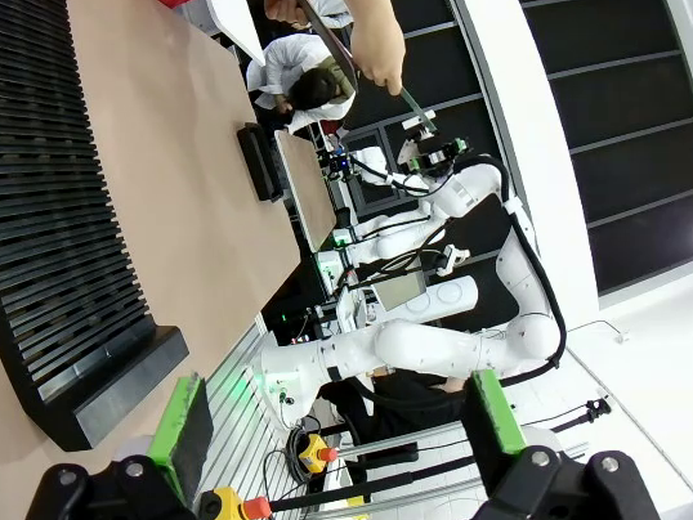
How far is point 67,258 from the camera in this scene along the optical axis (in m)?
0.31

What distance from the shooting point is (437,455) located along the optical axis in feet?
11.40

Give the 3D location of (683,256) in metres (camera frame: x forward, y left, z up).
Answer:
(4.965, -4.379, 0.025)

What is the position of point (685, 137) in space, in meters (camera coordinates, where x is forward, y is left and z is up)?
(4.578, -4.228, 1.508)

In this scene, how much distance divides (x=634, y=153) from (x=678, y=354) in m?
2.44

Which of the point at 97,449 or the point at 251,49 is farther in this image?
the point at 251,49

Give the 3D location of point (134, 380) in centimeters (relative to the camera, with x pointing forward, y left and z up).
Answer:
(32.1, 16.0, -9.2)

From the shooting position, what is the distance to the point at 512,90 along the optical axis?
4501mm

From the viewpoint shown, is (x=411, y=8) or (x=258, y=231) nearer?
(x=258, y=231)

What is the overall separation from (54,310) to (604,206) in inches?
223.86

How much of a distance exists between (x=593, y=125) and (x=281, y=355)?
4.96m

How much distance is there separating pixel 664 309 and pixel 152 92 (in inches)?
217.90

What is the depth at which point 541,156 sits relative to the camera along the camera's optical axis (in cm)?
465.7

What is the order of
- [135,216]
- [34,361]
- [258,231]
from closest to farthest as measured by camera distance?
1. [34,361]
2. [135,216]
3. [258,231]

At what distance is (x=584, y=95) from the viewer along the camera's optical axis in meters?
4.59

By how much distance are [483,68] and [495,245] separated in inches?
78.15

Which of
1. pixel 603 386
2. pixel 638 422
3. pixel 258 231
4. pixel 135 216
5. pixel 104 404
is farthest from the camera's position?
pixel 603 386

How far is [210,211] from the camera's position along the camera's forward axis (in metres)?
0.71

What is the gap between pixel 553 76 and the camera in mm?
4562

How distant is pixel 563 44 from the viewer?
4.45m

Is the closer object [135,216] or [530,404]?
[135,216]

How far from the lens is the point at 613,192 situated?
485.3cm

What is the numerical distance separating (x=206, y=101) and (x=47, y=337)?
0.65 meters
